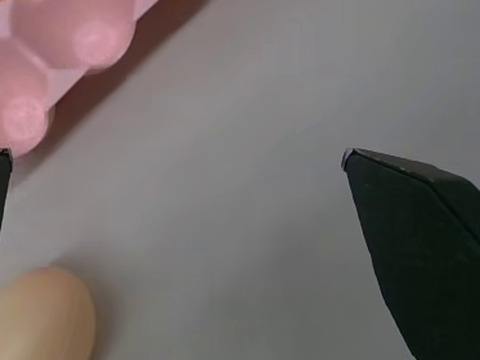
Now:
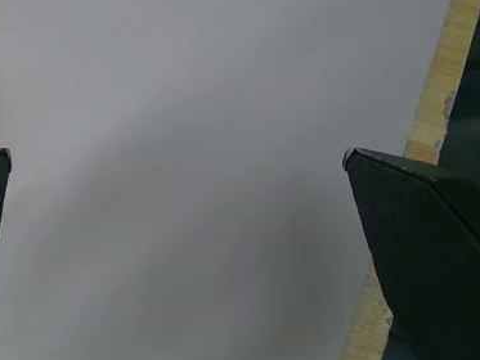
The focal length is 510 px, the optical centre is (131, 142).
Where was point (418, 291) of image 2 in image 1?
on the gripper
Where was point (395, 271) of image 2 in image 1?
on the gripper
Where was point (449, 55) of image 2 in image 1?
out of view
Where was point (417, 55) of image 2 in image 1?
out of view
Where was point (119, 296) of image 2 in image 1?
out of view
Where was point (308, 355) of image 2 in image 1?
out of view
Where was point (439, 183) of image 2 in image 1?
on the gripper
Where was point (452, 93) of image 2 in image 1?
out of view
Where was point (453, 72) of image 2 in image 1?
out of view
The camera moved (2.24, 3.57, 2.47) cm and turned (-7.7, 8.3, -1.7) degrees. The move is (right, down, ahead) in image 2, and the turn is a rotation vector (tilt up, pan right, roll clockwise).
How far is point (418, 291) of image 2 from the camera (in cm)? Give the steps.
Same point in image 1: it moves with the camera, so can't triangulate
Depth ~ 8.0 cm
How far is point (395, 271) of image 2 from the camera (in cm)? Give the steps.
Same point in image 1: it moves with the camera, so can't triangulate
Depth ~ 8.7 cm
